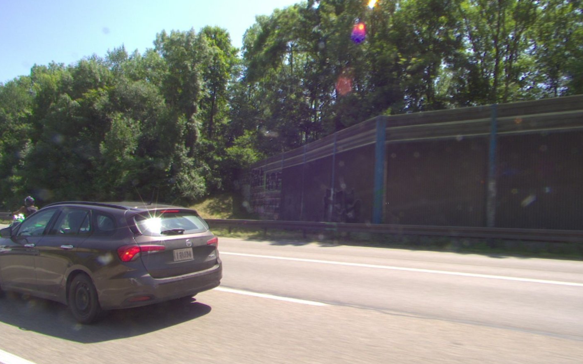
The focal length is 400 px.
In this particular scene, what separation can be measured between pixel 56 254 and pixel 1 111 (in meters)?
59.0

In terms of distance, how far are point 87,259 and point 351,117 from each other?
16.6 m

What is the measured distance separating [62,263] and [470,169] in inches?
505

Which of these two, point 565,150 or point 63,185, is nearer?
point 565,150

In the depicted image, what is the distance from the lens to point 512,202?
13.2m

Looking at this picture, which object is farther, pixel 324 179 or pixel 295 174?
pixel 295 174

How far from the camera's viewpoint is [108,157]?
35490mm

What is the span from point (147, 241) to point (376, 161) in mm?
12552

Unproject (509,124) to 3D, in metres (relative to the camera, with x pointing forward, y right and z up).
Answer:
(13.51, 7.41, 1.86)

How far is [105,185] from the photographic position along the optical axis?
36.2 meters

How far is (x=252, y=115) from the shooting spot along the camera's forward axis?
33675 mm

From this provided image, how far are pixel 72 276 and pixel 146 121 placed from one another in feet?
137

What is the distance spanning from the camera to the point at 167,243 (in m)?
4.72

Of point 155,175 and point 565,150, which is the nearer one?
point 565,150

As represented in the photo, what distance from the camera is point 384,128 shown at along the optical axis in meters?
16.1

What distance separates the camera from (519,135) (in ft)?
43.5

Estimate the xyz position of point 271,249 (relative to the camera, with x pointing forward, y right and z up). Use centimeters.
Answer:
(1302, -65, -210)

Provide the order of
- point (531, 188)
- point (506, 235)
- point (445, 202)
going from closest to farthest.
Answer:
point (506, 235)
point (531, 188)
point (445, 202)

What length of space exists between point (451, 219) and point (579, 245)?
391cm

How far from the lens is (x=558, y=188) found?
1247 centimetres

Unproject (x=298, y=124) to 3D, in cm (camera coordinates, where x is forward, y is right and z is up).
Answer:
(2942, 49, 397)

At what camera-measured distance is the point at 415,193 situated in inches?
595

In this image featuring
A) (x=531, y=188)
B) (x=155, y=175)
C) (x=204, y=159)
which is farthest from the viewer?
(x=204, y=159)
